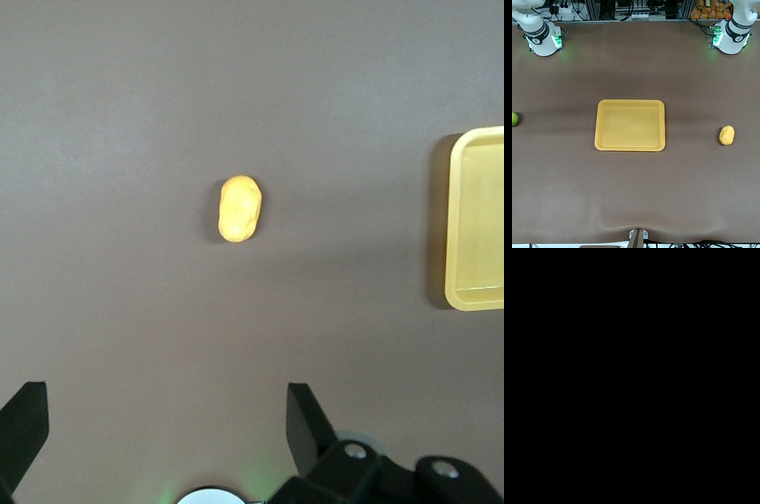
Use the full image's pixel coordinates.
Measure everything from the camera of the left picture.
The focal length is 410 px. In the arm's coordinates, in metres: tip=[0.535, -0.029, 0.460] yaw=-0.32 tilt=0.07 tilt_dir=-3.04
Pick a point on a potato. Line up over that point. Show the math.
Potato: pixel (240, 208)
Spot straight below the gripper: (207, 261)
Offset right in the image ≈ 0.047 m
Offset up in the image ≈ 0.079 m
Image right, in the arm's axes = (cos(yaw), sin(yaw)) = (cos(-0.32), sin(-0.32)) = (0.949, -0.315)
Image up, in the arm's axes = (-sin(yaw), cos(yaw)) = (0.315, 0.949)
Move = offset right × image right + offset up × image up = 0.047 × (0.949, -0.315) + 0.079 × (0.315, 0.949) = (0.069, 0.060) m
Target = tip + move = (0.535, -0.029) + (0.069, 0.060) = (0.604, 0.031) m
Length of the move = √(0.069² + 0.060²) = 0.091 m
Lined up to begin with (within 0.02 m)? 0.091 ≥ 0.02, so no
